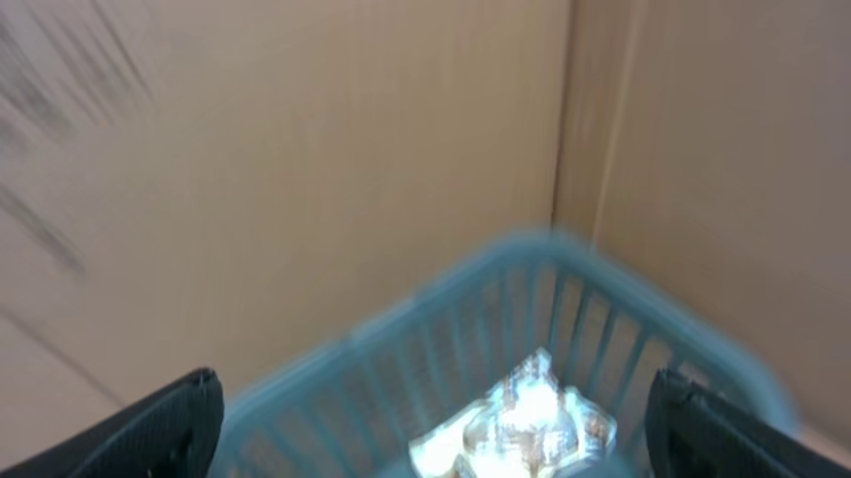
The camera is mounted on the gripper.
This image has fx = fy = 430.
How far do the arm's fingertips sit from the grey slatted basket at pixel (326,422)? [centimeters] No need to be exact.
approximately 38 cm

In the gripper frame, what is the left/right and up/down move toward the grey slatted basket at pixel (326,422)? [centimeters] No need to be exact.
10 cm to the left and 28 cm down

